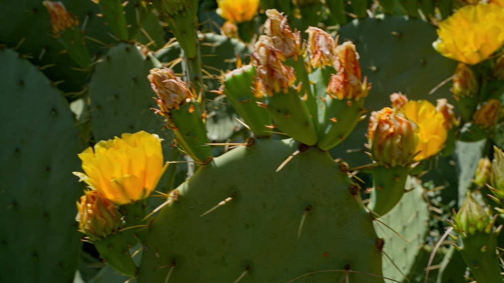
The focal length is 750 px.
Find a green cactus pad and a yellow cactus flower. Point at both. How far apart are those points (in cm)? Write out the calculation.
Green cactus pad: pixel (263, 221), depth ≈ 60.1 cm
Yellow cactus flower: pixel (123, 167), depth ≈ 58.7 cm
Offset in the image plane ≈ 11.8 cm
Depth offset = 60.1 - 58.7 = 1.4 cm
Distance = sqrt(offset in the image plane^2 + depth offset^2) = sqrt(11.8^2 + 1.4^2) = 11.9 cm
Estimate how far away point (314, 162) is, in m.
0.594
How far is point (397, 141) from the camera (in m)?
0.593
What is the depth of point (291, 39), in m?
0.576
